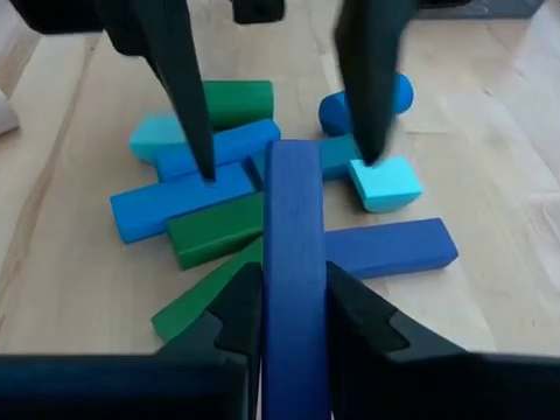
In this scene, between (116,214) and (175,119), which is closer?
(116,214)

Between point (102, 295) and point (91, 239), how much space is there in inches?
1.34

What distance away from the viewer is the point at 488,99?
1.032 feet

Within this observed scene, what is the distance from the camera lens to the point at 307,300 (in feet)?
0.29

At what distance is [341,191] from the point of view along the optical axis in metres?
0.24

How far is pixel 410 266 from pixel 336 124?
10.5 cm

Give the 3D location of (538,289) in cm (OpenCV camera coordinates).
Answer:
(13.8, 4.3, 21.1)

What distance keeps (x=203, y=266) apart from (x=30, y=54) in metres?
0.24

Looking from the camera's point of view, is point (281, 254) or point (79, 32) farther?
point (79, 32)

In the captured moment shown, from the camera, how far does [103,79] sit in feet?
0.91

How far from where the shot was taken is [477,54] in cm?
35.9

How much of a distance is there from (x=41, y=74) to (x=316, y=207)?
0.28 m

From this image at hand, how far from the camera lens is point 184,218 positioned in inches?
7.64

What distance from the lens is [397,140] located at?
0.893 feet

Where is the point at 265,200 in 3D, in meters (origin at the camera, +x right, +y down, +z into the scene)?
(-0.004, -0.002, 0.097)

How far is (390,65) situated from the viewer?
111 millimetres

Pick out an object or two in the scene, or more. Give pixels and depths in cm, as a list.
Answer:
- light-blue cube (385,183): 22.1 cm
- dark blue bar (294,210): 9.5 cm

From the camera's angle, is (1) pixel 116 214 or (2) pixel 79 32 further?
(1) pixel 116 214
